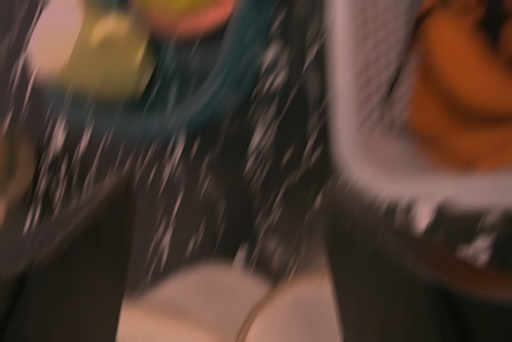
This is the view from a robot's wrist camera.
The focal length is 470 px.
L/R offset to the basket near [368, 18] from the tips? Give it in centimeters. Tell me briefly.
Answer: Something like 9.6 cm right.
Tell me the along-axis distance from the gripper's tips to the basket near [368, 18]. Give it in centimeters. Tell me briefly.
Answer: Around 17.7 cm forward.
